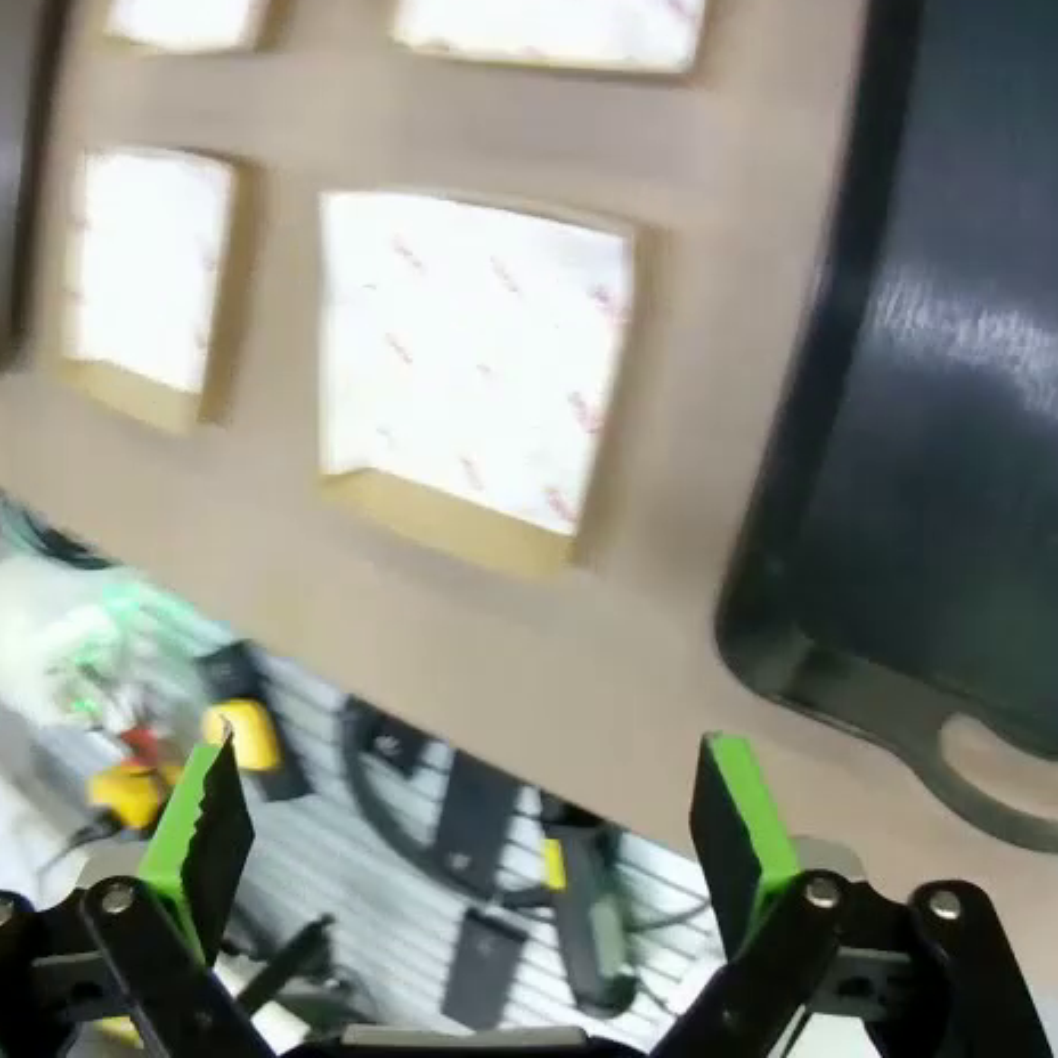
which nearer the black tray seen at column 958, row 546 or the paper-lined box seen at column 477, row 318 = The black tray.
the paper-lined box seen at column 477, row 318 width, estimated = 12.4 centimetres.
